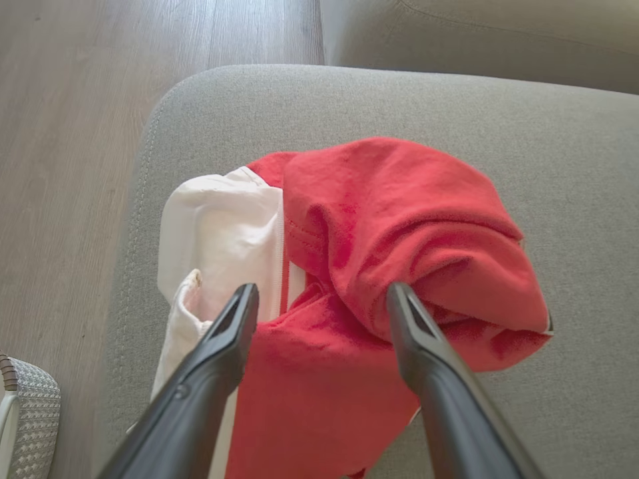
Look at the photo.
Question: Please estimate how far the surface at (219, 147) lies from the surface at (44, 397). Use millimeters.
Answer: Looks like 408 millimeters.

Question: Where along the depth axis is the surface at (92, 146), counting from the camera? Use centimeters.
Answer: The surface at (92, 146) sits about 63.0 centimeters away.

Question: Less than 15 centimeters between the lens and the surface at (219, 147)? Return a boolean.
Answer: false

